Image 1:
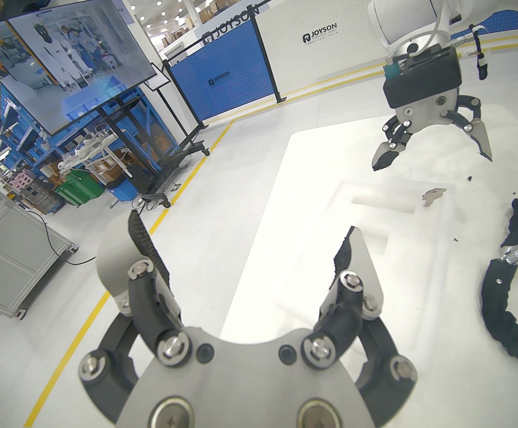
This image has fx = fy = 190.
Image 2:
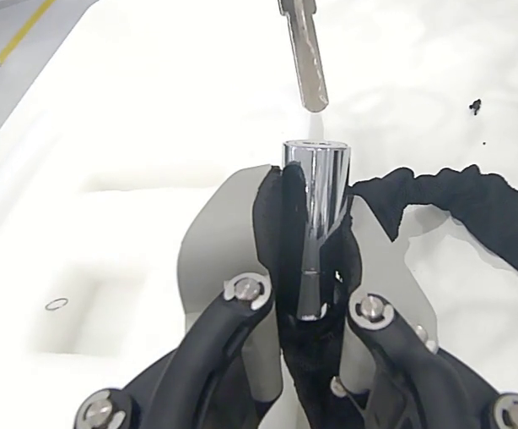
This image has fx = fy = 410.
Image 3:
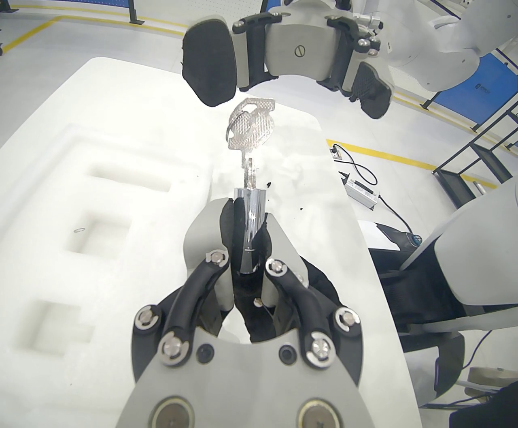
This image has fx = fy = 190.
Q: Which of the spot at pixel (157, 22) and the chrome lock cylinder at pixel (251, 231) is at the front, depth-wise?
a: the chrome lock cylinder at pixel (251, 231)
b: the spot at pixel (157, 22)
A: a
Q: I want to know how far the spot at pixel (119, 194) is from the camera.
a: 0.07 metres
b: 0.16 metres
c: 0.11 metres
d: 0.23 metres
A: d
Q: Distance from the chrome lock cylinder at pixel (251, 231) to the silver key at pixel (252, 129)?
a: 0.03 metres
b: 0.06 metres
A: b
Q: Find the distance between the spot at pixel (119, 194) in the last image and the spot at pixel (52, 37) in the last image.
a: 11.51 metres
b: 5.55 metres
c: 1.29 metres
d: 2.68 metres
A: d
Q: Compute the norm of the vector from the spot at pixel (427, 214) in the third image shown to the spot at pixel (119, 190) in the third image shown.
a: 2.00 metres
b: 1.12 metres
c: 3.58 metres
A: a
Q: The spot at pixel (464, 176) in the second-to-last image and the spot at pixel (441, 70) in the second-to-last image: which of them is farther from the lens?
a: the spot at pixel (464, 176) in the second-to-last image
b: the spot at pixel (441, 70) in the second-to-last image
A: b
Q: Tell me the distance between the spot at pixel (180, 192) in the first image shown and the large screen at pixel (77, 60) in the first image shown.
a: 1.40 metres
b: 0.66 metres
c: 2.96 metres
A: a
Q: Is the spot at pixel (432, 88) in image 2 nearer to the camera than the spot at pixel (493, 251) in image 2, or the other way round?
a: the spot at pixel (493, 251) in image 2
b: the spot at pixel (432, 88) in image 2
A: a
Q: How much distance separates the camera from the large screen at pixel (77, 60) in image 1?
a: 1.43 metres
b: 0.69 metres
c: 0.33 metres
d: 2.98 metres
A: a
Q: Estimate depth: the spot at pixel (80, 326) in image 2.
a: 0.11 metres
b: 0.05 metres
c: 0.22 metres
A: c
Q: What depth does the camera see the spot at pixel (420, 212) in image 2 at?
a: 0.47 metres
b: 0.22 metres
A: b
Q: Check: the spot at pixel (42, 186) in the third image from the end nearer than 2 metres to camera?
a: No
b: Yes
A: a
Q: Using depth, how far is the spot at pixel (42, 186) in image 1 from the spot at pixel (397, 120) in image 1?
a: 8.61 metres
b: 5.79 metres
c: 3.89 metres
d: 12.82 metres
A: b
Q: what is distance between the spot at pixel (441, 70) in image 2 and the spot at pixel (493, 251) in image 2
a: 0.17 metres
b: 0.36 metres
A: a
